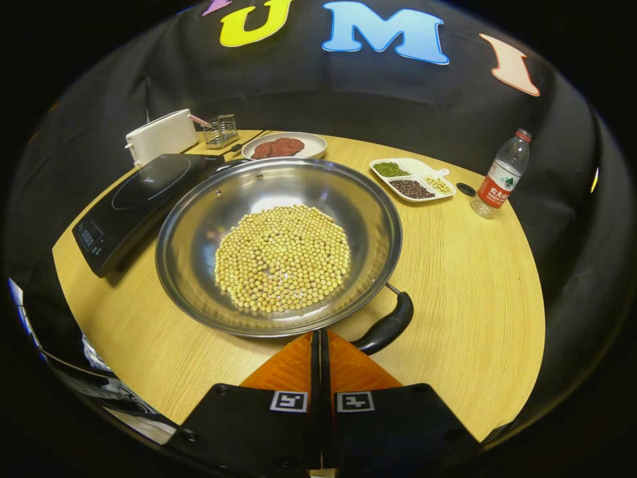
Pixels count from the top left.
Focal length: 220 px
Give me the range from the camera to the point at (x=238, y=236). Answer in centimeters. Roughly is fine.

28 cm

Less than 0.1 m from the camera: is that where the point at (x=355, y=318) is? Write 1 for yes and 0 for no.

0

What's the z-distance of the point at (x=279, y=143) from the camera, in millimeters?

477 mm

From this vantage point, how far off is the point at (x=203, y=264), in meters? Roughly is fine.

0.23 m

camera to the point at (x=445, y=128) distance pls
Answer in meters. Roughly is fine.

0.46 m

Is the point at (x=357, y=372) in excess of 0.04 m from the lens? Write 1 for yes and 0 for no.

1

